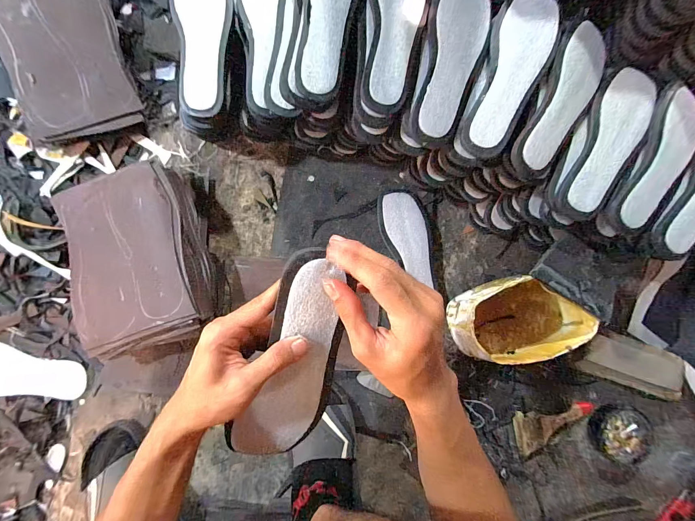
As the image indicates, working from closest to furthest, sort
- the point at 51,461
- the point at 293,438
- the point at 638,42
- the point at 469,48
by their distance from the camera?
the point at 293,438 → the point at 469,48 → the point at 638,42 → the point at 51,461

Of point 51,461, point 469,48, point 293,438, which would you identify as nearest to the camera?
point 293,438

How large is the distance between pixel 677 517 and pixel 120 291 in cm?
104.5

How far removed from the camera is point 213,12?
1.523 feet

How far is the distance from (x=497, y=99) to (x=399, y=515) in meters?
0.67

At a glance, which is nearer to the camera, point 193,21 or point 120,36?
point 193,21

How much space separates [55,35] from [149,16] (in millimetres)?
164

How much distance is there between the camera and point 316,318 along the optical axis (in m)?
0.27

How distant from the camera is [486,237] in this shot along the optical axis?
612 mm

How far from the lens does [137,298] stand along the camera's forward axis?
466 millimetres

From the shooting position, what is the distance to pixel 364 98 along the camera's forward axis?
1.397 feet

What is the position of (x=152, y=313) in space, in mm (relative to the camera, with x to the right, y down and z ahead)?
(-286, 78, 459)

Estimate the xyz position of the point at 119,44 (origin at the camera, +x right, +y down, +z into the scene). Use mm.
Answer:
(-408, -386, 559)

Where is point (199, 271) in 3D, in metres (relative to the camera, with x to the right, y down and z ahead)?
(-0.234, 0.018, 0.493)

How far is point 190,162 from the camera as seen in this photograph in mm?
570

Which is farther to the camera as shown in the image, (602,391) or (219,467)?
(602,391)

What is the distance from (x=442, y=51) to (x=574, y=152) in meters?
0.24

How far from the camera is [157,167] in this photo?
508 millimetres

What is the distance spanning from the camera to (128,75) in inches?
22.65

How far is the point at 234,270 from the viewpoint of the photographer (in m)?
0.56

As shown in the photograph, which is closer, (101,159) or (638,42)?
(638,42)

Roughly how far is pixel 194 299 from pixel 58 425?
350 mm

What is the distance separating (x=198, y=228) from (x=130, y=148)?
0.23 metres
